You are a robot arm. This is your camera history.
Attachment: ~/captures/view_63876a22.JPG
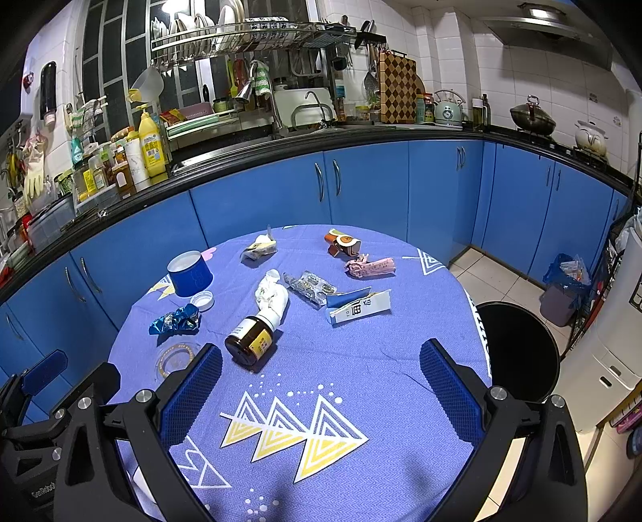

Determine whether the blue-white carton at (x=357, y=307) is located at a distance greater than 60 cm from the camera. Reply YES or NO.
NO.
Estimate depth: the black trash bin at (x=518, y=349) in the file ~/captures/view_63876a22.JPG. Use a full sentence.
The picture puts the black trash bin at (x=518, y=349) in the file ~/captures/view_63876a22.JPG at a depth of 36.8 cm.
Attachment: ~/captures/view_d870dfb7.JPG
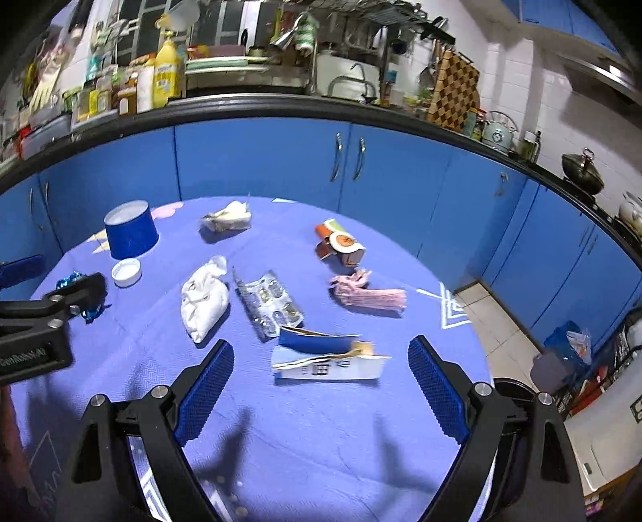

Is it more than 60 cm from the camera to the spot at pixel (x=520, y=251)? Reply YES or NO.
YES.
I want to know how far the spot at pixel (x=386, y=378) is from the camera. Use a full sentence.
Looking through the camera, the spot at pixel (x=386, y=378) is about 18.4 cm away.
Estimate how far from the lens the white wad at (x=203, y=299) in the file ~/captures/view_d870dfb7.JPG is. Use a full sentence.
Relative to the camera, the white wad at (x=203, y=299) in the file ~/captures/view_d870dfb7.JPG sits at a depth of 19.5 cm.
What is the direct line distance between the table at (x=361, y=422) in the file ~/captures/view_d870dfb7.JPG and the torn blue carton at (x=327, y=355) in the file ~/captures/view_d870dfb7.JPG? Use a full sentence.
The estimated distance from the torn blue carton at (x=327, y=355) in the file ~/captures/view_d870dfb7.JPG to the table at (x=361, y=422) in the file ~/captures/view_d870dfb7.JPG is 5.7 cm.
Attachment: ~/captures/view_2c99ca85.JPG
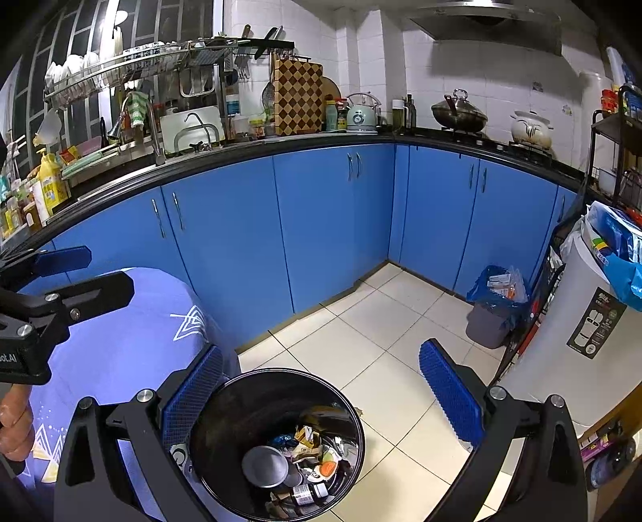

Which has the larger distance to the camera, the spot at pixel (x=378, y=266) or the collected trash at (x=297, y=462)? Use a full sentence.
Out of the spot at pixel (x=378, y=266) and the collected trash at (x=297, y=462), the one further from the camera is the spot at pixel (x=378, y=266).
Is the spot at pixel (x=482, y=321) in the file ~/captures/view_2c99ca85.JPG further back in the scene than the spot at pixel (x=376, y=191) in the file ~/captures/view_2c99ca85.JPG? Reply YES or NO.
NO.
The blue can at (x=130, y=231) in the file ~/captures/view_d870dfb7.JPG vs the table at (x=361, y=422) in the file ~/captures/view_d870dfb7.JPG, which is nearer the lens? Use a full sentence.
Of the blue can at (x=130, y=231) in the file ~/captures/view_d870dfb7.JPG and the table at (x=361, y=422) in the file ~/captures/view_d870dfb7.JPG, the camera is closer to the table.
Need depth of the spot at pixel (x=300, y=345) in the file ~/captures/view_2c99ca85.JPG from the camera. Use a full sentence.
The spot at pixel (x=300, y=345) in the file ~/captures/view_2c99ca85.JPG is at a depth of 101.9 cm.
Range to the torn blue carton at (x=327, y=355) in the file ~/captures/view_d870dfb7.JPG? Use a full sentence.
The depth of the torn blue carton at (x=327, y=355) in the file ~/captures/view_d870dfb7.JPG is 17.1 cm.
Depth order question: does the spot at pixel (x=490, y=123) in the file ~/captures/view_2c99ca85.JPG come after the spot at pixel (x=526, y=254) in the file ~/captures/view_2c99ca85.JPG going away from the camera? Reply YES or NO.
YES.
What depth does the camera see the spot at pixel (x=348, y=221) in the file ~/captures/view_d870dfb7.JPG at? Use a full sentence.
The distance from the camera to the spot at pixel (x=348, y=221) in the file ~/captures/view_d870dfb7.JPG is 39.0 cm.
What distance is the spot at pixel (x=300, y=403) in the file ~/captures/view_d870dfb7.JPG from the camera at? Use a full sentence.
The spot at pixel (x=300, y=403) in the file ~/captures/view_d870dfb7.JPG lies at roughly 16.1 cm from the camera.
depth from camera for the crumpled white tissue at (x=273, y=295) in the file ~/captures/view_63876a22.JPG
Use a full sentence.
Seen from the camera, the crumpled white tissue at (x=273, y=295) in the file ~/captures/view_63876a22.JPG lies at a depth of 33.6 cm.
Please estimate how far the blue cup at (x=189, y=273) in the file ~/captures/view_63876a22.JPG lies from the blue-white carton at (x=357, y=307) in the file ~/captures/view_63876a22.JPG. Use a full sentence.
The direct distance between the blue cup at (x=189, y=273) in the file ~/captures/view_63876a22.JPG and the blue-white carton at (x=357, y=307) in the file ~/captures/view_63876a22.JPG works out to 27.8 cm.
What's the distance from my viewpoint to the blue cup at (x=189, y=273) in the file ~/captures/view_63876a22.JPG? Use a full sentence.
Seen from the camera, the blue cup at (x=189, y=273) in the file ~/captures/view_63876a22.JPG lies at a depth of 37.4 cm.
